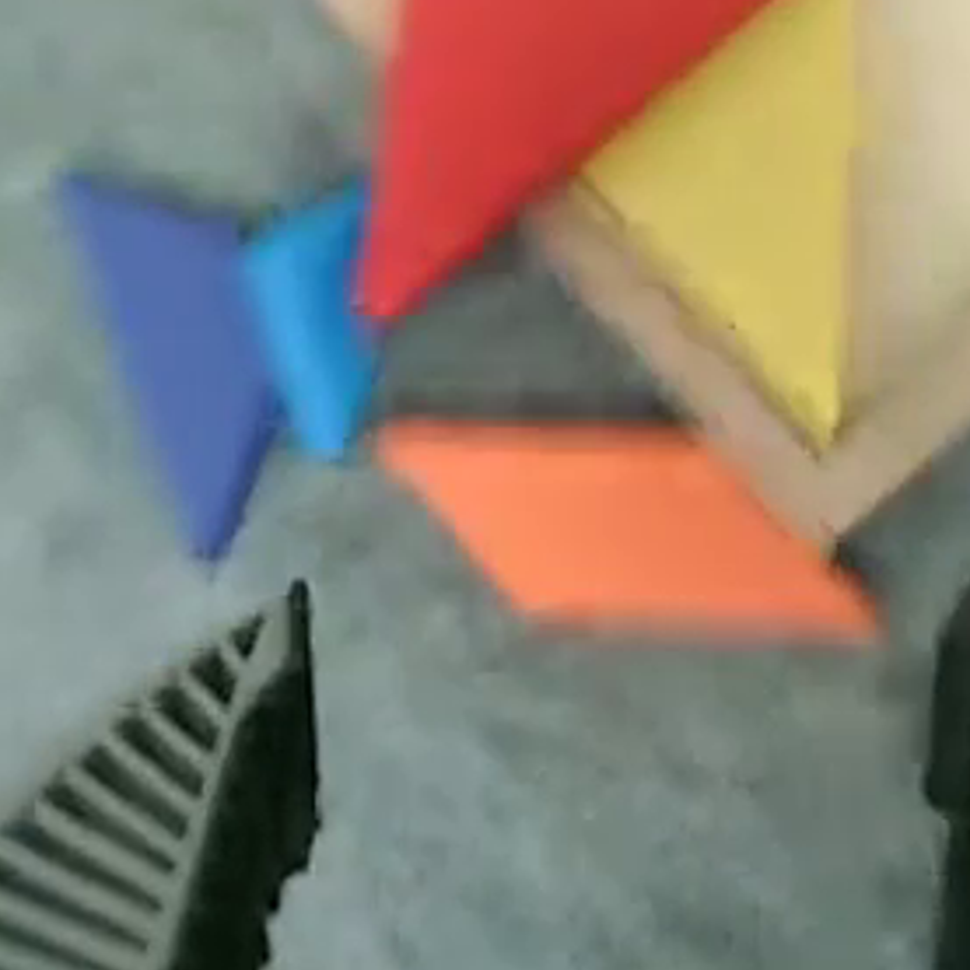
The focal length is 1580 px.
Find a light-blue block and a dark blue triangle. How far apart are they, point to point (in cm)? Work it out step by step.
Light-blue block: pixel (299, 264), depth: about 23.4 cm
Dark blue triangle: pixel (159, 264), depth: about 24.4 cm
Offset across the image: about 2.3 cm
Depth offset = 24.4 - 23.4 = 1.0 cm
Distance = sqrt(offset across the image^2 + depth offset^2) = sqrt(2.3^2 + 1.0^2) = 2.5 cm
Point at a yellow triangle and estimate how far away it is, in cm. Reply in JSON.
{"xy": [730, 180], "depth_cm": 22.6}
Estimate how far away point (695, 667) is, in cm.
22.9
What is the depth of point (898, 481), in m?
0.219
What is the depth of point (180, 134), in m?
0.256
